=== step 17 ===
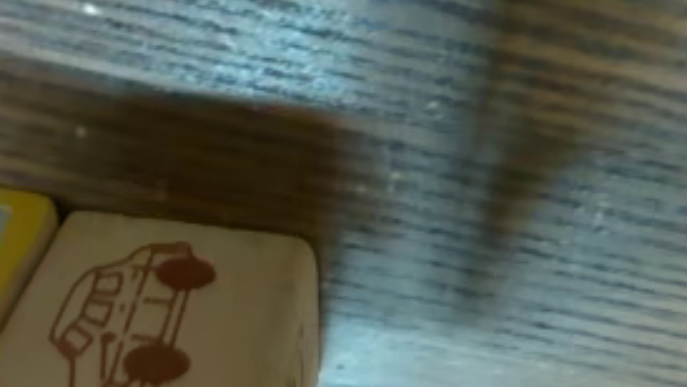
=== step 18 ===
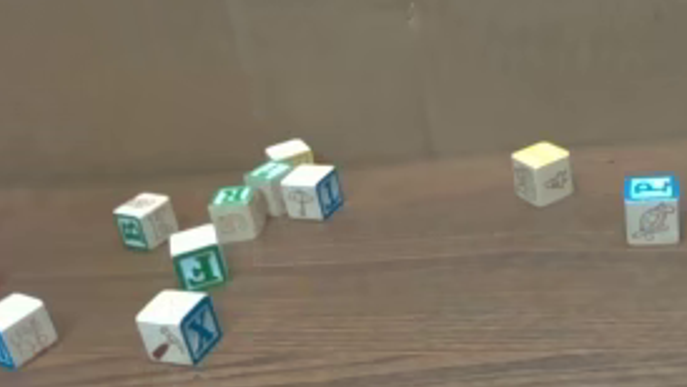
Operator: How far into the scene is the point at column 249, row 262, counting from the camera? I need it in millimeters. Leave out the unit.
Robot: 559
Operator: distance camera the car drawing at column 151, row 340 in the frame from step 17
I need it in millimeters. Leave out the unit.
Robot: 85
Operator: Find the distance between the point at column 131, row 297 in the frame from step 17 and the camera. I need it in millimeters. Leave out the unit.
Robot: 89
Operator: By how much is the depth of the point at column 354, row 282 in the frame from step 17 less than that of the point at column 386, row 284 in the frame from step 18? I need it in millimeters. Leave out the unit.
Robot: 394
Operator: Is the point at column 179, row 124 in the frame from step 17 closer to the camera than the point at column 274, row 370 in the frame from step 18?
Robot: yes
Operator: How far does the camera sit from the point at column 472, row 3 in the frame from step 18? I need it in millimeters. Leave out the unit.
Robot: 595
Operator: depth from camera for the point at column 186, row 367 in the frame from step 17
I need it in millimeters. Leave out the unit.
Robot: 83
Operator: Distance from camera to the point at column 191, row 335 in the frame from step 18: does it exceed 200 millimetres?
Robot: yes
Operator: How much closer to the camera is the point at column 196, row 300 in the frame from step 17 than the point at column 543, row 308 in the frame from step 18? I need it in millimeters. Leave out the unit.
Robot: 348
